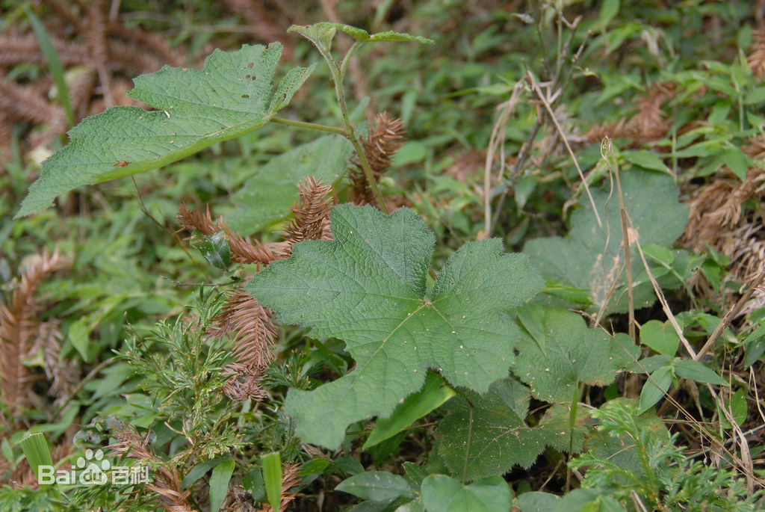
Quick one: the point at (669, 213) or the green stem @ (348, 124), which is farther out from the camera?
The point at (669, 213) is further.

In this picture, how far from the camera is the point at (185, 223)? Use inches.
Depth: 12.2 in.

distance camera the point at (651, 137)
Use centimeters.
40.7 cm.

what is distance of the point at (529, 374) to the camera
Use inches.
Roughly 11.6 in.

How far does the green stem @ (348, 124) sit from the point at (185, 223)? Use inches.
Around 3.6 in, point to point.

